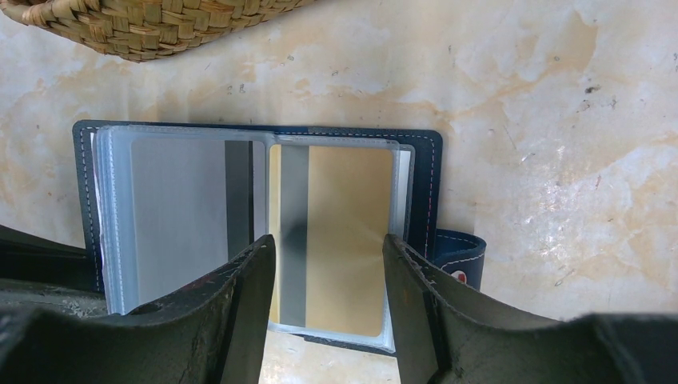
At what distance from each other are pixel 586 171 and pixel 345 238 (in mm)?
98

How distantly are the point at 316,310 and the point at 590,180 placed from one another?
126 mm

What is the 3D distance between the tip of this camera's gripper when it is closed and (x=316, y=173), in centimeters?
3.0

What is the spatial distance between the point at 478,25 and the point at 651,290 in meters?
0.121

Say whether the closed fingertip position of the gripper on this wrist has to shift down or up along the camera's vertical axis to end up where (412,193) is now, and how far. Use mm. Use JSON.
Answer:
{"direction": "up", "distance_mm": 21}

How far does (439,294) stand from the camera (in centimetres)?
8.5

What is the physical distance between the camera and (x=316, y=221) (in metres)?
0.153

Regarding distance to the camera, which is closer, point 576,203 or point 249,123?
point 576,203

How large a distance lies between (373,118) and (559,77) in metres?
0.072

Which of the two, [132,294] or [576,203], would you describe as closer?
[576,203]

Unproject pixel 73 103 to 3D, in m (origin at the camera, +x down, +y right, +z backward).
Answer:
(-0.052, -0.153, -0.197)

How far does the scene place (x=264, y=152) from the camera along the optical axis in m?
0.156

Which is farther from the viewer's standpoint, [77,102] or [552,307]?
[77,102]

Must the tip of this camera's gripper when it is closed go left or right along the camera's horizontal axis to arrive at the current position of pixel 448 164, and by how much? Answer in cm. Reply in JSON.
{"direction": "right", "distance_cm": 5.0}

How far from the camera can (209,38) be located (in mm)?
153

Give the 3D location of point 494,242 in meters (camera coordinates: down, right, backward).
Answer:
(0.020, 0.065, -0.144)

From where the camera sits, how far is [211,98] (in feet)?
0.561

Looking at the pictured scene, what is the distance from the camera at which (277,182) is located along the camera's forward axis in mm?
154

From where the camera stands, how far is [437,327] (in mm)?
74

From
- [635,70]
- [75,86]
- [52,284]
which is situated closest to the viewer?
[635,70]

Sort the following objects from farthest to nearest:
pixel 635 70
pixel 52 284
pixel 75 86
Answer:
pixel 75 86 > pixel 52 284 > pixel 635 70

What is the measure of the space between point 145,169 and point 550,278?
0.611 feet

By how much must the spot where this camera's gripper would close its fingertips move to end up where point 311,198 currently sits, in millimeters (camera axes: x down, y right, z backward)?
(-19, -8, -3)

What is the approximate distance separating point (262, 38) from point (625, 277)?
181mm

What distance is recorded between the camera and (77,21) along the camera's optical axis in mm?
116

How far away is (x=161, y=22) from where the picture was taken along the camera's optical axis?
0.125m

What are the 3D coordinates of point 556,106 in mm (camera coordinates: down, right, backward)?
(-34, 82, -130)
